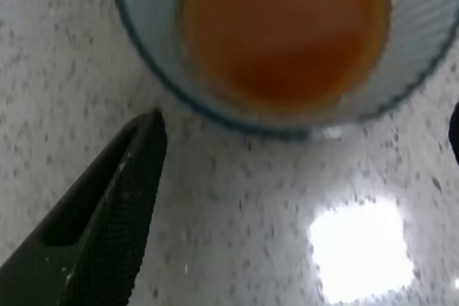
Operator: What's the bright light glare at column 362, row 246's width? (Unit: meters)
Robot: about 0.05 meters
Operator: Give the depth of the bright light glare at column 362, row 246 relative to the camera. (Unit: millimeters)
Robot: about 201 millimeters
